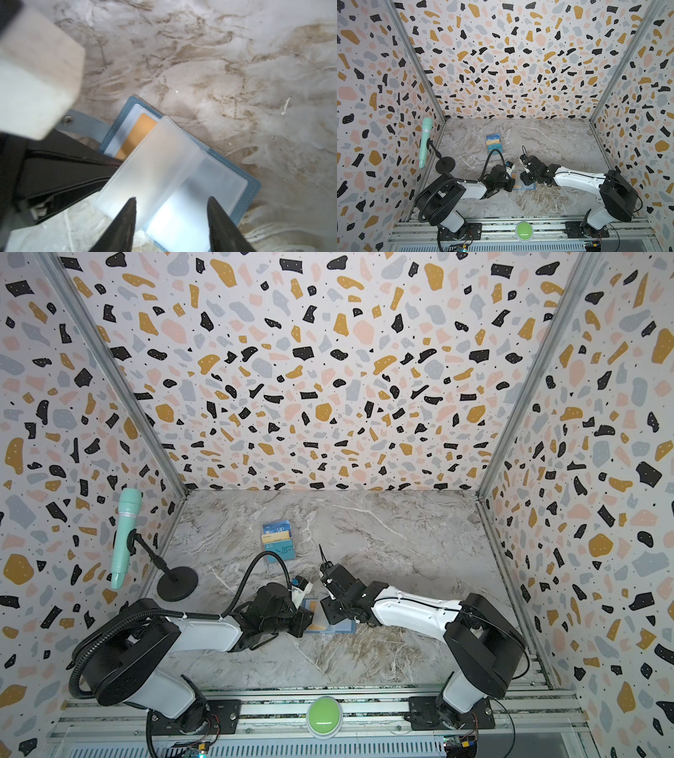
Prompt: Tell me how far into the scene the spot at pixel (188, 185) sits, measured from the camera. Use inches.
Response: The spot at pixel (188, 185) sits about 5.6 in away.

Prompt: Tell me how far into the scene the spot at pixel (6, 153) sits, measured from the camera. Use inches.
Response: The spot at pixel (6, 153) sits about 3.2 in away.

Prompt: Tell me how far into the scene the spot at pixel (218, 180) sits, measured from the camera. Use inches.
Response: The spot at pixel (218, 180) sits about 5.4 in away.

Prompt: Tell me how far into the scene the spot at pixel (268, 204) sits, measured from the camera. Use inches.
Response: The spot at pixel (268, 204) sits about 5.3 in away.

